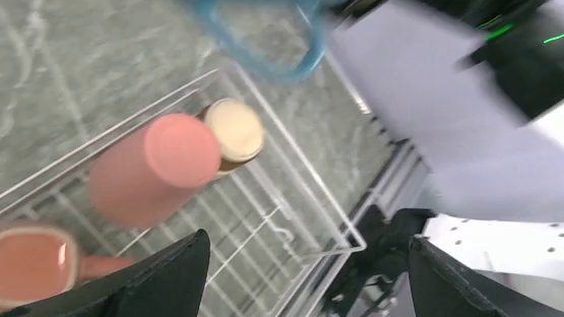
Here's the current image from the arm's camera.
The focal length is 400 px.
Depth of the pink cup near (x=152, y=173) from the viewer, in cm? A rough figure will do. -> I'd say 29 centimeters.
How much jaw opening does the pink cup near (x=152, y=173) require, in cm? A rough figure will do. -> Close to 7 centimeters.
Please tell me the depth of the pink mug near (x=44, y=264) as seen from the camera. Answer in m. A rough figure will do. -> 0.25 meters or so.
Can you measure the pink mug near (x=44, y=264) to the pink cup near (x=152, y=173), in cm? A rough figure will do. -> Straight line: 9 centimeters.
